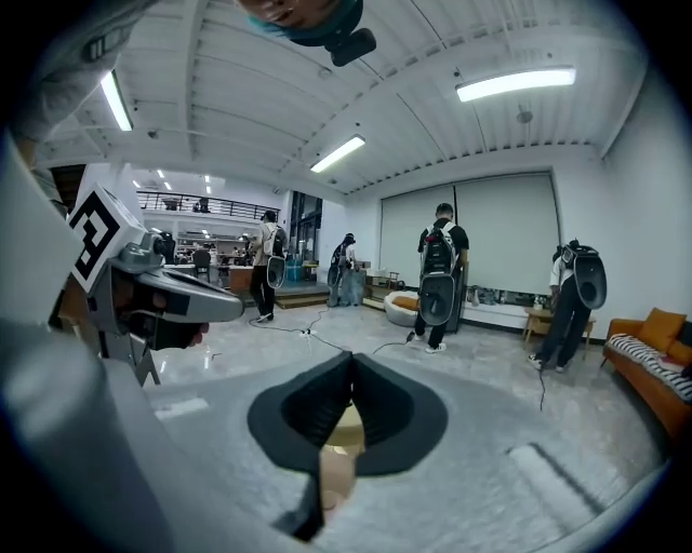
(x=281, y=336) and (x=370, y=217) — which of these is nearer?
(x=281, y=336)

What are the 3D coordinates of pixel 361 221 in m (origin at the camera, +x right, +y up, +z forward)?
(0.379, 1.458, 4.563)

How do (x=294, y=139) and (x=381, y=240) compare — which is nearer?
(x=294, y=139)

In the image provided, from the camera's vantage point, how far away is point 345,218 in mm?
5080

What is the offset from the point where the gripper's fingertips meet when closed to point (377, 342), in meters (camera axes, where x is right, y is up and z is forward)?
(0.378, -0.848, 1.833)

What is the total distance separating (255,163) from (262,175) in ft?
1.103

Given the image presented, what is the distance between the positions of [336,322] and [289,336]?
0.890m

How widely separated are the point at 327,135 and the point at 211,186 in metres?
8.405

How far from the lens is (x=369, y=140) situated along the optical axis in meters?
2.353

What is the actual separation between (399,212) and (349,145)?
2.259 meters

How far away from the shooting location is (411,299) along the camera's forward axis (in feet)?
9.104

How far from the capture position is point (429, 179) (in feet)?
9.807

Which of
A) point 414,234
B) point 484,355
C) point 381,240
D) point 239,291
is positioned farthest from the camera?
point 381,240

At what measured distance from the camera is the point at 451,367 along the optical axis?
1.312 metres

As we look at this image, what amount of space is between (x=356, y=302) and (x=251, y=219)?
828.4 cm

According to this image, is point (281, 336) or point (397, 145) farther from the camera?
point (397, 145)

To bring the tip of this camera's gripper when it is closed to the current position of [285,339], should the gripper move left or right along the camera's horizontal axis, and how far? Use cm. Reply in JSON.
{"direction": "left", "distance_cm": 78.1}

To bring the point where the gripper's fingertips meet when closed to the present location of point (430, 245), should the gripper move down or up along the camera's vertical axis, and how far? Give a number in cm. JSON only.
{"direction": "up", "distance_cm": 31.9}

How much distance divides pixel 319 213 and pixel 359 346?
592.6 centimetres

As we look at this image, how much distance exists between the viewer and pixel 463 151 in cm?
222.6

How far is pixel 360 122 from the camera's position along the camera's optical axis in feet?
6.285

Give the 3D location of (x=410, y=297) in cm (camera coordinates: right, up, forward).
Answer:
(118.7, -49.1, 298.0)

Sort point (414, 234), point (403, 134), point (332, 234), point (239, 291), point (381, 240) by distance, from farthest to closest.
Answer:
point (332, 234), point (381, 240), point (414, 234), point (239, 291), point (403, 134)

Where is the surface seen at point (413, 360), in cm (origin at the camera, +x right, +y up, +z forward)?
(68.3, -92.8, 151.3)

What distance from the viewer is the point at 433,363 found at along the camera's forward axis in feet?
4.666

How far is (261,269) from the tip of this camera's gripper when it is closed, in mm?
2630

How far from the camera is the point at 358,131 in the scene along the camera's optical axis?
2.112 metres
